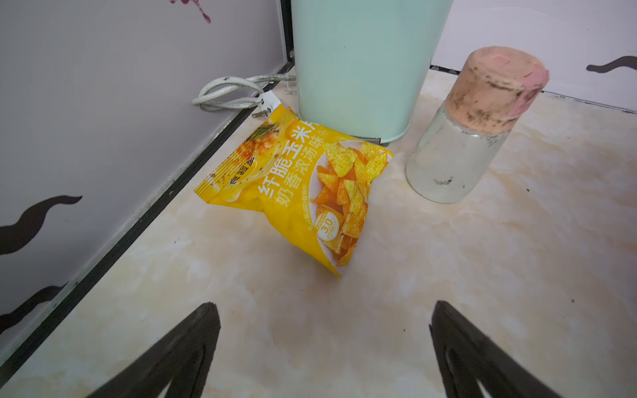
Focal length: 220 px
Operator: For my lab report, what is the width of the pink-lidded jar?
Robot: 5.1cm
Operator: What's the distance from my viewpoint to the pink-lidded jar?
Robot: 13.2cm
